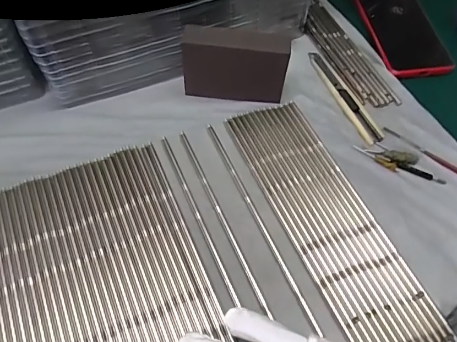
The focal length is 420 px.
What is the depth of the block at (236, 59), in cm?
40.4
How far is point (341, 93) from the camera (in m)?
0.438
